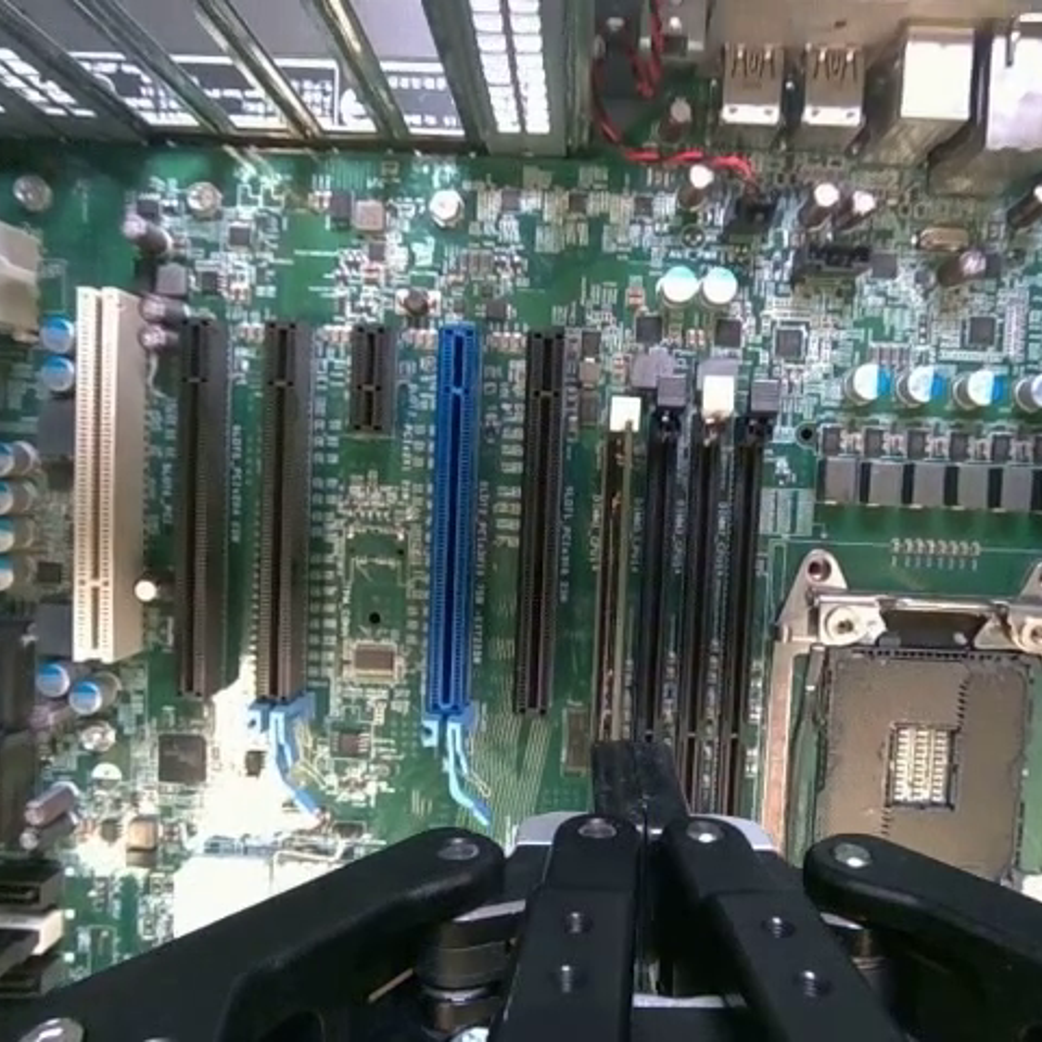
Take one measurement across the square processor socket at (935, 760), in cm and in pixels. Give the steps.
True size ≈ 4.8 cm
Opposite edges: (829, 751), (1021, 768)
Apparent size = √((1021 - 829)² + (768 - 751)²) = 193 px
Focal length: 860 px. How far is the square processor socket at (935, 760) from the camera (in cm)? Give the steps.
Depth = focal length · true size / apparent size = 860 · 4.8 / 193 = 21.4 cm
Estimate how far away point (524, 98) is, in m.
0.171
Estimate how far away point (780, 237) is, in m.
0.201
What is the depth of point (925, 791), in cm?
20.7
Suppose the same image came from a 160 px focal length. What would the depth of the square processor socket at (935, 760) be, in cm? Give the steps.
Depth = focal length · true size / apparent size = 160 · 4.8 / 193 = 4.0 cm
